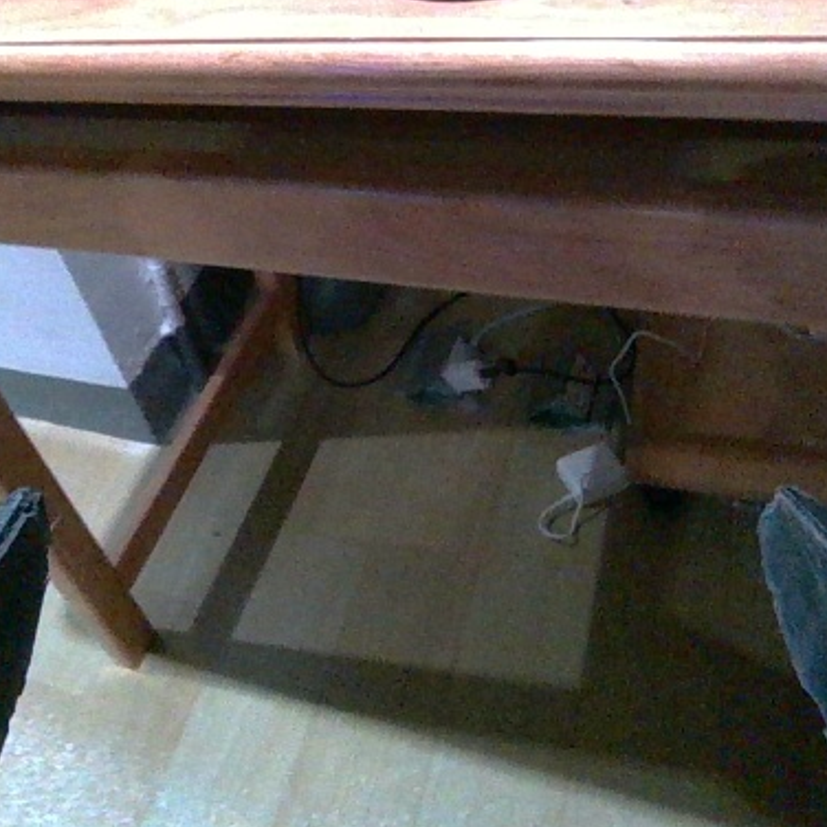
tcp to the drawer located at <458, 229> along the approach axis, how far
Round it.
21 cm
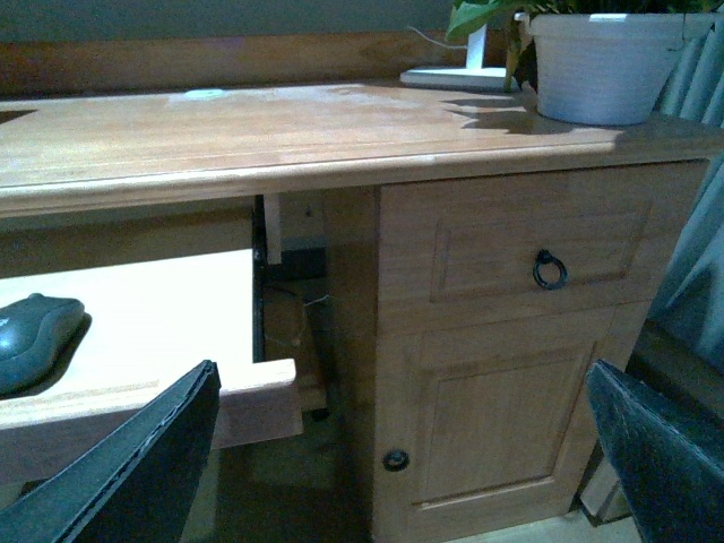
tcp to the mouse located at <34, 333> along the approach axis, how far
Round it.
13 cm
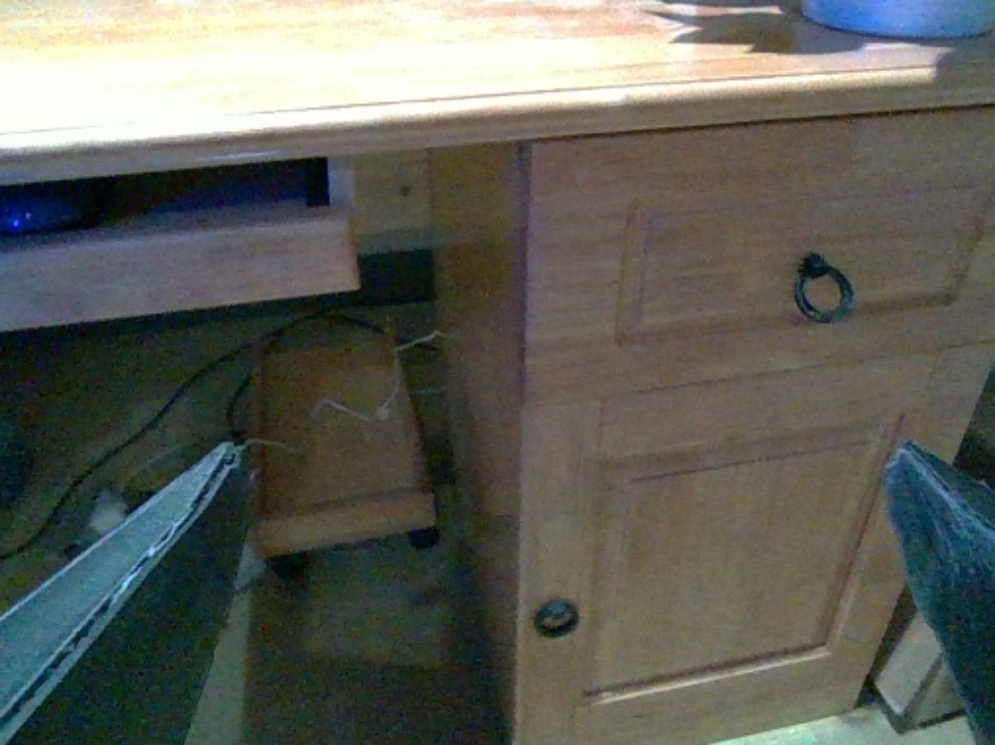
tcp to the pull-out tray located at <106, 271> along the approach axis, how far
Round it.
27 cm
